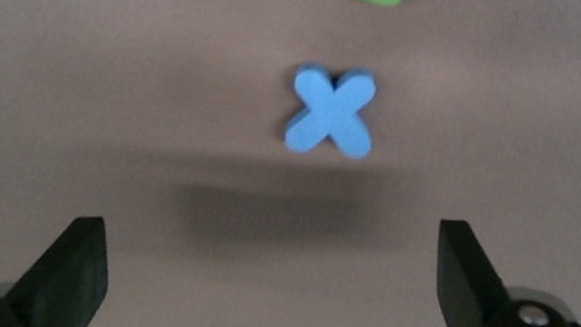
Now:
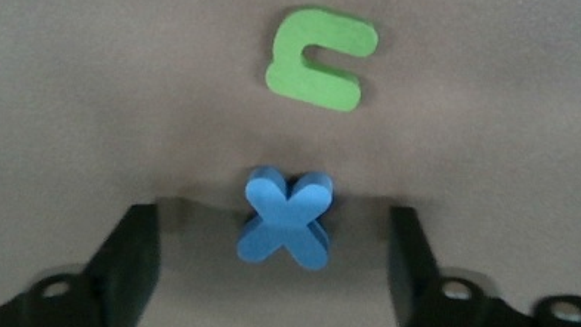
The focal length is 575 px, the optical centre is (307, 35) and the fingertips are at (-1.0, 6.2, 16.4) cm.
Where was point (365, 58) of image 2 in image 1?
out of view
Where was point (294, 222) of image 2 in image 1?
[340, 112]
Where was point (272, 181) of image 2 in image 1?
[320, 74]
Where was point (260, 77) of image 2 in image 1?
out of view
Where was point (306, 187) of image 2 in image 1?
[352, 78]
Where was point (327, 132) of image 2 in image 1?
[373, 26]
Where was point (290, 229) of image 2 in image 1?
[336, 119]
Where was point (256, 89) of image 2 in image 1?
out of view
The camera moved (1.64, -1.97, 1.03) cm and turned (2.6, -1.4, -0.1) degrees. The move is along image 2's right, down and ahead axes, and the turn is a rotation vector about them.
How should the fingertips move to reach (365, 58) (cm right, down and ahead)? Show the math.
In image 1: out of view, so can't triangulate
Estimated depth ~ 14.6 cm
Right of the camera = (x - centre x) * depth / focal length = (365 - 307) * 14.6 / 575 = 1.5 cm
Down from the camera = (y - centre y) * depth / focal length = (58 - 35) * 14.6 / 575 = 0.6 cm
Offset = (right, down, depth) - fingertips = (1.5, 0.6, 14.6) - (-1.0, 6.2, 16.4) = (2.5, -5.6, -1.8) cm
Between the fingers? no
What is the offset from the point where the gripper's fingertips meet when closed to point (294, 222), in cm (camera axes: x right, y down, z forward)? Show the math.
In image 1: (340, 112)
Lens distortion: small
With the camera's turn undone = (340, 112) rotated by (-2.6, 1.4, 0.1) degrees = (354, 139)
Disparity in y = 139 - 222 = -83 px
Pixels from centre = 139 - 35 = 104 px
Depth = (focal length * move down - pixels from centre * move ahead) / disparity = (575 * (-1.97) - 104 * 1.03) / (-83) = (-1132.75 - 107.12) / (-83) = -1239.87 / (-83) = 14.9 cm
Right of the camera = (x - centre x) * depth / focal length = (294 - 307) * 14.9 / 575 = -0.3 cm
Down from the camera = (y - centre y) * depth / focal length = (222 - 35) * 14.9 / 575 = 4.8 cm
Offset = (right, down, depth) - fingertips = (-0.3, 4.8, 14.9) - (-1.0, 6.2, 16.4) = (0.7, -1.4, -1.5) cm
Between the fingers? maybe
